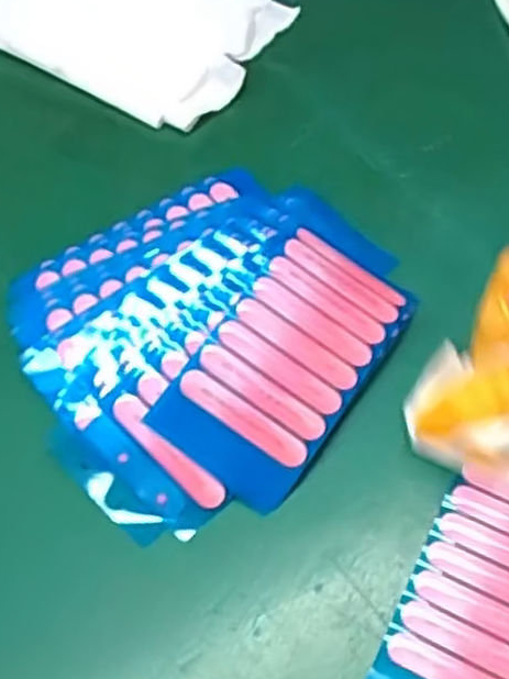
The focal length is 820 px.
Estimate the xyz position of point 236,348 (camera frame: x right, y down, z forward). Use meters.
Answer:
(-0.006, 0.003, 0.300)

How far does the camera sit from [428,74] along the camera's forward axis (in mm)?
435

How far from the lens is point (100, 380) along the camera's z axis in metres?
0.305

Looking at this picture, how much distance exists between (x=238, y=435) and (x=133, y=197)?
0.139m

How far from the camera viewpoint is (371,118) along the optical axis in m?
0.408

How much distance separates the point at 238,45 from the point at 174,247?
142 mm

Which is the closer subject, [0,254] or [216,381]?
[216,381]

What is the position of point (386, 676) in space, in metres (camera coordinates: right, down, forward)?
(0.042, 0.108, 0.259)

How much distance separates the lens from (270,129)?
0.396m

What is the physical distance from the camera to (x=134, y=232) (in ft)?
1.145

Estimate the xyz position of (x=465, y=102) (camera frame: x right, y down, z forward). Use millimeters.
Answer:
(107, -120, 417)

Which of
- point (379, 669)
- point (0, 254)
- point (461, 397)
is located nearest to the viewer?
point (379, 669)

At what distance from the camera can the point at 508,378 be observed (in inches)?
10.86

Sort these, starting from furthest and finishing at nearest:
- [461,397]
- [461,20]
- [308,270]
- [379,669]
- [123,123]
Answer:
[461,20] → [123,123] → [308,270] → [461,397] → [379,669]

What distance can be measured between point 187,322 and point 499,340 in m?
0.114

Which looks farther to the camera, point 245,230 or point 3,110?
point 3,110

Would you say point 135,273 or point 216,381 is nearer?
point 216,381

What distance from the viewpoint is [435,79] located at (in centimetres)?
43.1

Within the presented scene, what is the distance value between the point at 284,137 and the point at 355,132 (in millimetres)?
35

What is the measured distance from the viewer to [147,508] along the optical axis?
290mm

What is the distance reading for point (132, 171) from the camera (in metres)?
0.385

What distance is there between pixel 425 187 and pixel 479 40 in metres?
0.122

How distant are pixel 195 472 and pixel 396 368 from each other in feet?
0.309
